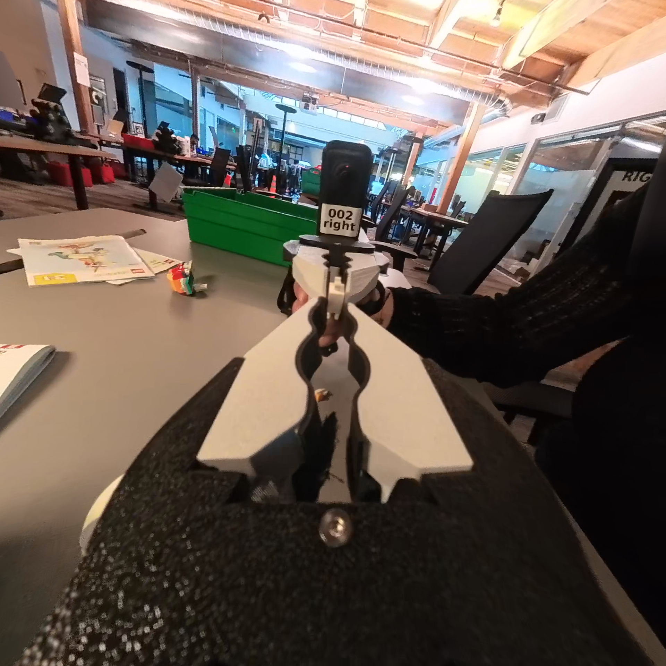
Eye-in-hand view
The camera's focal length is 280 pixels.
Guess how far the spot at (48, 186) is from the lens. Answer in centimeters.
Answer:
Looking through the camera, the spot at (48, 186) is about 388 centimetres away.
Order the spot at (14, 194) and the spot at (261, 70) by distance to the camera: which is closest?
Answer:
Of the spot at (14, 194) and the spot at (261, 70), the one in front from the camera's view is the spot at (14, 194).
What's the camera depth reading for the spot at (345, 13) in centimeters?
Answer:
Relative to the camera, the spot at (345, 13) sits at a depth of 424 centimetres.
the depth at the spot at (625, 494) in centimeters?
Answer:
Looking through the camera, the spot at (625, 494) is about 22 centimetres away.
